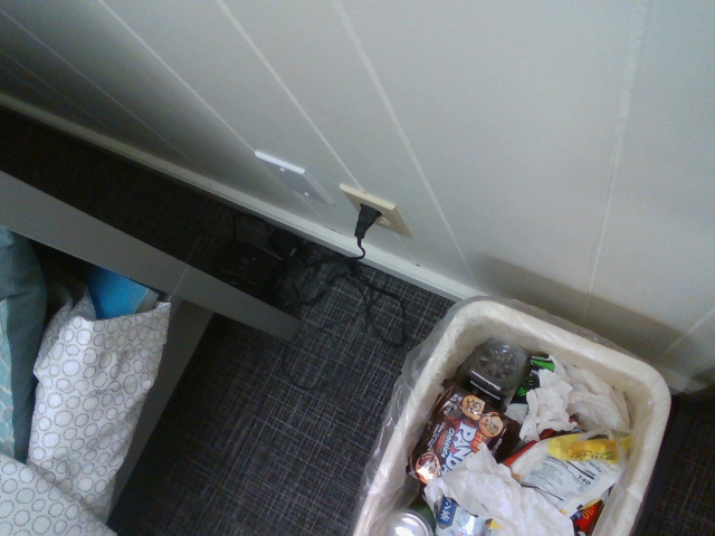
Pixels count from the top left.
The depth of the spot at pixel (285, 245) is 1.106 m.
